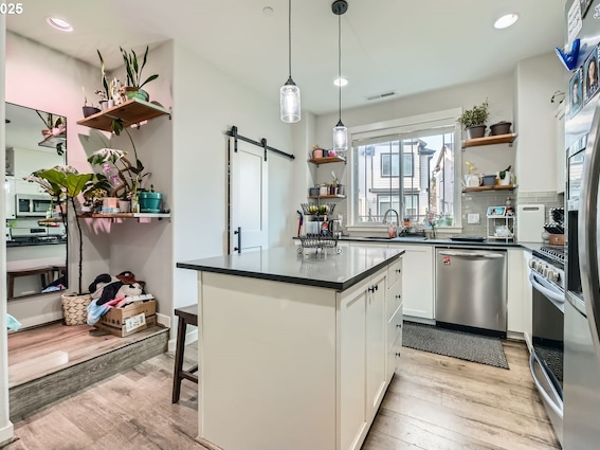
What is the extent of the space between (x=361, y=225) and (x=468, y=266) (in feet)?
5.72

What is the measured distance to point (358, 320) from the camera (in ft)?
4.47

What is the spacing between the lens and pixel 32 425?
1.79 meters

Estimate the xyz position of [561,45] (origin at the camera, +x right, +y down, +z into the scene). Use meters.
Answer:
(2.54, -1.74, 2.62)

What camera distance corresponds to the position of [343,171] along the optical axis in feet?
14.9

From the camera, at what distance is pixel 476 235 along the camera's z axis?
11.5 feet

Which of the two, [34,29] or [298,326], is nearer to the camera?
[298,326]

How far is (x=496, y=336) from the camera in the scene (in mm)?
2836

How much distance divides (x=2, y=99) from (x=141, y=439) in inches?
81.6

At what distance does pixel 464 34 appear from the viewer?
254 centimetres

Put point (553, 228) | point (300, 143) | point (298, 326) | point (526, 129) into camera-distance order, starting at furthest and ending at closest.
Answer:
point (300, 143), point (526, 129), point (553, 228), point (298, 326)

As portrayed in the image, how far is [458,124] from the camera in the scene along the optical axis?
3.59 metres

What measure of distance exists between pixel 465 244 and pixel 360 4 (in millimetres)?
2452

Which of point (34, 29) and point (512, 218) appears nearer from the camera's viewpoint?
point (34, 29)

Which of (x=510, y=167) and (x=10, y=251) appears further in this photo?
(x=510, y=167)

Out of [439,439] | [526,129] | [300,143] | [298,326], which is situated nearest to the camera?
[298,326]

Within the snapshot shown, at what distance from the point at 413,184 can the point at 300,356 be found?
3.39 m

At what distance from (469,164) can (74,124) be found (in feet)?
14.9

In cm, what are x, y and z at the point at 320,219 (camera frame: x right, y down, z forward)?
(29, -7, 386)

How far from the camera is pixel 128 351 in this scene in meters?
2.44

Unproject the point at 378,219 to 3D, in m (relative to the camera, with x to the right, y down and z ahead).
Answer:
(1.22, -0.08, 4.30)

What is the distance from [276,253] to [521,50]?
3.17 meters

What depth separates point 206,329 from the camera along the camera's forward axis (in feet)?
5.15
